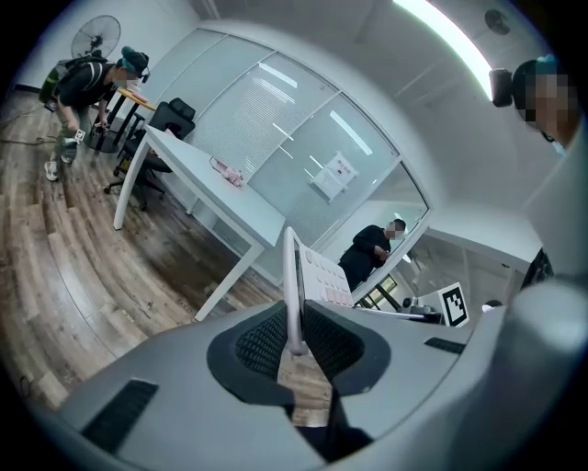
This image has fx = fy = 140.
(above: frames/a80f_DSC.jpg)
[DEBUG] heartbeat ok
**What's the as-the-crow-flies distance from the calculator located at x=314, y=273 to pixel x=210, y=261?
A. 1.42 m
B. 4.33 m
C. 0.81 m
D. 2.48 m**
A.

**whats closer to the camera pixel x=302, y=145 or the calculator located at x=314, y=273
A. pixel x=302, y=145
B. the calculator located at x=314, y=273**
B.

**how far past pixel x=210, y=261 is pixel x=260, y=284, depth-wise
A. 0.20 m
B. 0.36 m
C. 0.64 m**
B.

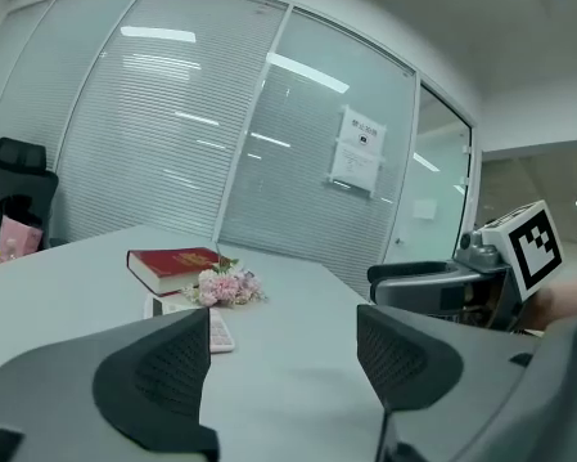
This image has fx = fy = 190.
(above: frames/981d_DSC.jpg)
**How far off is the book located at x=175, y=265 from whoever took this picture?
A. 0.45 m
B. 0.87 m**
A.

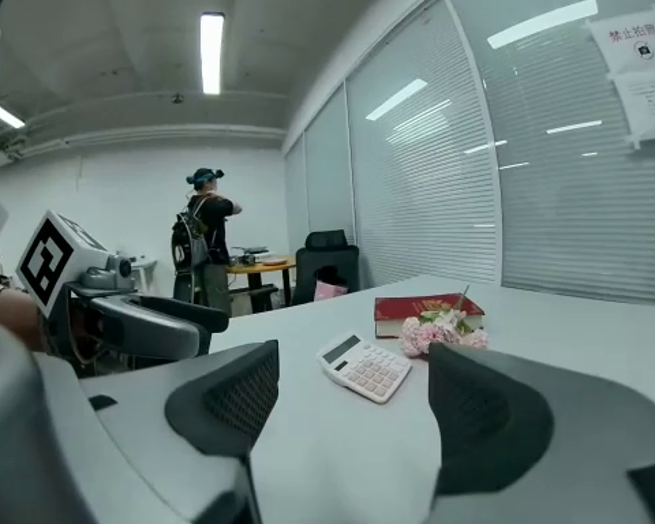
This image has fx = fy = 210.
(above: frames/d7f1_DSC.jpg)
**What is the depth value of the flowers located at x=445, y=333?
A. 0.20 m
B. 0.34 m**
B.

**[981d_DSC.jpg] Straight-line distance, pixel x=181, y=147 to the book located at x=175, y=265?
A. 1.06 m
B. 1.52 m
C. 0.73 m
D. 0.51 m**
C.

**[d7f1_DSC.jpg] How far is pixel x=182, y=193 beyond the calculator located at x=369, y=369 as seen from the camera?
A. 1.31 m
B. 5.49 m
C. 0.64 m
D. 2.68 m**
D.

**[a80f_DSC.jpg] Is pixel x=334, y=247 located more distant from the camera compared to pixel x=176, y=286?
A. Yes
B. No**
A.

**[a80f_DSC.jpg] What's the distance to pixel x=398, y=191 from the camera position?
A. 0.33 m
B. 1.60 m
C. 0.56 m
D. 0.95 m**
B.

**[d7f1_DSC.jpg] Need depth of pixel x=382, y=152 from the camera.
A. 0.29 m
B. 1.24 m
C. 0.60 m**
B.

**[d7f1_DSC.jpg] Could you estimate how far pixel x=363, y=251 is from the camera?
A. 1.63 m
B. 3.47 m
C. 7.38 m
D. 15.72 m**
A.

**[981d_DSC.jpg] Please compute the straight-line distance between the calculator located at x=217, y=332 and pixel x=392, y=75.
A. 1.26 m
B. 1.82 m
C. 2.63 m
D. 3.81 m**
B.

